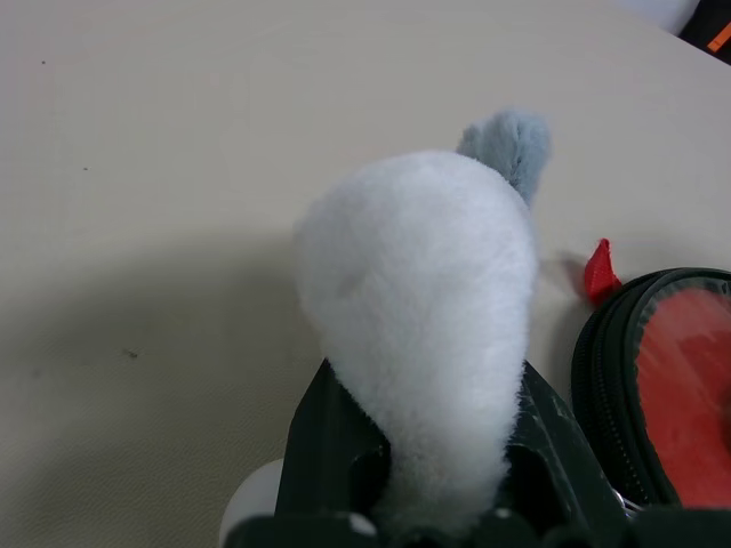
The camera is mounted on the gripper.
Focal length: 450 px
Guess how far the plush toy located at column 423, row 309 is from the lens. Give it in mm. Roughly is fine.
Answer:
59 mm
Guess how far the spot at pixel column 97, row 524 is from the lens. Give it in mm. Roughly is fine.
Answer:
98 mm
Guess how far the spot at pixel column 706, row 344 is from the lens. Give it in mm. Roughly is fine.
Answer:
170 mm
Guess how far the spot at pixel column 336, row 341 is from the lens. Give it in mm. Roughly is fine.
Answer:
67 mm
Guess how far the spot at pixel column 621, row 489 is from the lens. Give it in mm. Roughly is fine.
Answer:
122 mm
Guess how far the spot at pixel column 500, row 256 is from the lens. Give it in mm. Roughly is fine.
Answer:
63 mm
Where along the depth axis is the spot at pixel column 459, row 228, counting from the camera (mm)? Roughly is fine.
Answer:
63 mm
